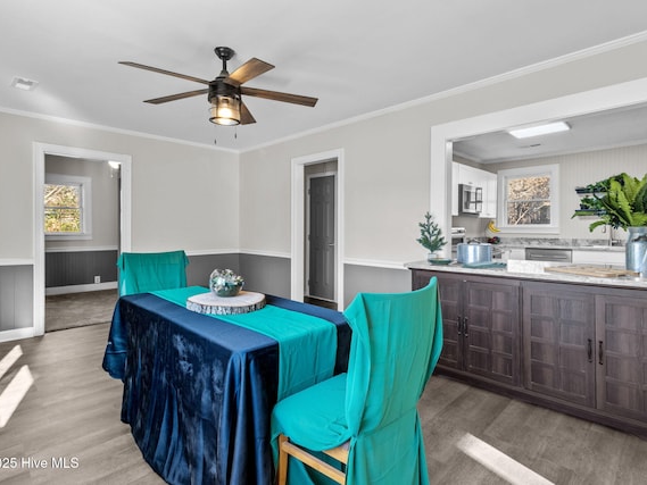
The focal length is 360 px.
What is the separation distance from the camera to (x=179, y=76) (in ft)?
7.20

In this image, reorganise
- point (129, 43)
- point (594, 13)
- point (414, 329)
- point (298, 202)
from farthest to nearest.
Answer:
1. point (298, 202)
2. point (129, 43)
3. point (594, 13)
4. point (414, 329)

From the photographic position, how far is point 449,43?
2.47 m

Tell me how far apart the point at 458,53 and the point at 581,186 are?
3.84 m

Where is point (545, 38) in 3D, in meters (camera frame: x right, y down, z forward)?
(1.48, -1.36, 2.36)

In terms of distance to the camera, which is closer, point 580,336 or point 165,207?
point 580,336

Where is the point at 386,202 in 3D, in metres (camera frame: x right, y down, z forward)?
(0.67, -0.42, 3.83)

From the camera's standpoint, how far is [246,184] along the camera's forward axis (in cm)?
586

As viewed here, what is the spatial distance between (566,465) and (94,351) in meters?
4.07

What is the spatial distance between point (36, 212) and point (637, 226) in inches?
219

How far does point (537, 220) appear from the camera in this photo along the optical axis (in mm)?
5641

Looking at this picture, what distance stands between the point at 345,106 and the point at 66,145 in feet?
10.9

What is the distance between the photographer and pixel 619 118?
3774 mm

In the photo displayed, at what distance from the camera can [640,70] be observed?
2.29 m

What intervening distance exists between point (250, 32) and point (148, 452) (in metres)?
2.55

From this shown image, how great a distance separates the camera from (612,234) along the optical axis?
4981 mm

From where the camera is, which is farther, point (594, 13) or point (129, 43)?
point (129, 43)

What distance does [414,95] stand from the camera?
341 cm

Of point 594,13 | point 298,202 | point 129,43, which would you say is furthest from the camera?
point 298,202

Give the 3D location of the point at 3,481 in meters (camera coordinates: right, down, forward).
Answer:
(-1.56, 1.17, 1.85)

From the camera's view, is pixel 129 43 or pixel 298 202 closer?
pixel 129 43

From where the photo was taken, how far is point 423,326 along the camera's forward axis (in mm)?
1336

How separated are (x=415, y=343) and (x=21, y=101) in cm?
457
